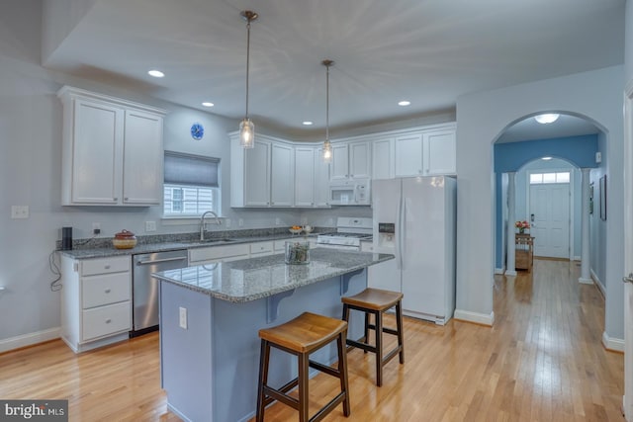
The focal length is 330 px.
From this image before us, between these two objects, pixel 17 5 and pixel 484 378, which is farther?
pixel 17 5

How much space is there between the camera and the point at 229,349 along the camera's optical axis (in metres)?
1.94

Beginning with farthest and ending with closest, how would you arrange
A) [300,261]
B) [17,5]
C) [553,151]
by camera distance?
[553,151], [17,5], [300,261]

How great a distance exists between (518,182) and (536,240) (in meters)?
1.60

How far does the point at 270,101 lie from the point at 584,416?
4086mm

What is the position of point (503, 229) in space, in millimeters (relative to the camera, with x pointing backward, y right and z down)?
(-6730, 3846, 386)

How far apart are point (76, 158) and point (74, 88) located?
2.13 feet

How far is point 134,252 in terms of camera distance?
3215 mm

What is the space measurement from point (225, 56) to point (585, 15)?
8.99 ft

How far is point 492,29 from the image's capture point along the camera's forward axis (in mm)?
2436

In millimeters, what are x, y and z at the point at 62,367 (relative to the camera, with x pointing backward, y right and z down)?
(-2695, -2085, 1284)

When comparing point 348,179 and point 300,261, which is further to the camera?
point 348,179

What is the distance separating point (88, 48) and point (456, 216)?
13.5 ft

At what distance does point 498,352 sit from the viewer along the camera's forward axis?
3020mm

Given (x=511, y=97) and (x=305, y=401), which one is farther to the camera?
(x=511, y=97)

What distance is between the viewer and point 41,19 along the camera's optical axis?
3137 millimetres

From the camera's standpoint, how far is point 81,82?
3.40 metres

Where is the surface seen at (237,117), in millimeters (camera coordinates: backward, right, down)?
(-4836, -1159, -1385)

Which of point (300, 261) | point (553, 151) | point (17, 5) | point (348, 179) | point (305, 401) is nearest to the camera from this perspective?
point (305, 401)

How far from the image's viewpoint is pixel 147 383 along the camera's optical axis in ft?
8.05

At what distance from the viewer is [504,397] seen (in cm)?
229

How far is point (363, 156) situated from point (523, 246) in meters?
4.54

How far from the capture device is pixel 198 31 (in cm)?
248
